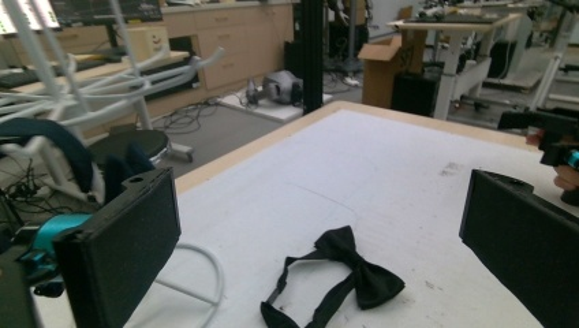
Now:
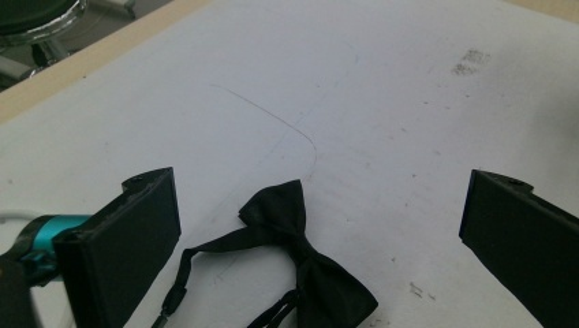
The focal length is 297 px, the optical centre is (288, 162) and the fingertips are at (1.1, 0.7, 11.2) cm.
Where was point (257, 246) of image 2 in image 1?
[327, 258]
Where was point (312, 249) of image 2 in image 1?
[361, 257]
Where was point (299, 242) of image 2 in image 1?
[353, 254]
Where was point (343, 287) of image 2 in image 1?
[383, 276]
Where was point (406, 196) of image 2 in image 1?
[417, 237]
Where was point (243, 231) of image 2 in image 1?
[318, 252]
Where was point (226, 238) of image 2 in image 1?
[307, 255]
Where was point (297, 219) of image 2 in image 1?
[350, 243]
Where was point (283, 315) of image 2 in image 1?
[346, 291]
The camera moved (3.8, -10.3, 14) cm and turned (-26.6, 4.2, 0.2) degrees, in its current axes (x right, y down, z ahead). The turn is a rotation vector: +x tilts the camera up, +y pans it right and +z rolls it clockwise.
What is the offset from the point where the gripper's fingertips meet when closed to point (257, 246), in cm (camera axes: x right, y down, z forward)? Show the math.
Same point in image 1: (327, 258)
Lens distortion: small
Without the rotation = (327, 258) rotated by (26.6, -4.2, -0.2) degrees = (304, 116)
Shift in y = 116 - 246 = -130 px
Pixels from centre = 116 - 162 = -46 px
Depth = (focal length * move down - pixels from centre * move ahead) / shift = (297 * (-10.3) - (-46) * 14) / (-130) = (-3059.1 - (-644)) / (-130) = -2415.1 / (-130) = 18.6 cm
Right of the camera = (x - centre x) * depth / focal length = (257 - 288) * 18.6 / 297 = -1.9 cm
Down from the camera = (y - centre y) * depth / focal length = (246 - 162) * 18.6 / 297 = 5.3 cm
Offset = (right, down, depth) - fingertips = (-1.9, 5.3, 18.6) - (1.1, 0.7, 11.2) = (-3.0, 4.6, 7.4) cm
Would closing now pinch that exact spot? no
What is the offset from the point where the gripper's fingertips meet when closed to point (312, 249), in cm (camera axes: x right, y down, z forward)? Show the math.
Same point in image 1: (361, 257)
Lens distortion: small
Without the rotation = (361, 257) rotated by (26.6, -4.2, -0.2) degrees = (336, 115)
Shift in y = 115 - 249 = -134 px
Pixels from centre = 115 - 162 = -47 px
Depth = (focal length * move down - pixels from centre * move ahead) / shift = (297 * (-10.3) - (-47) * 14) / (-134) = (-3059.1 - (-658)) / (-134) = -2401.1 / (-134) = 17.9 cm
Right of the camera = (x - centre x) * depth / focal length = (312 - 288) * 17.9 / 297 = 1.4 cm
Down from the camera = (y - centre y) * depth / focal length = (249 - 162) * 17.9 / 297 = 5.2 cm
Offset = (right, down, depth) - fingertips = (1.4, 5.2, 17.9) - (1.1, 0.7, 11.2) = (0.3, 4.5, 6.7) cm
Would closing now pinch that exact spot? no
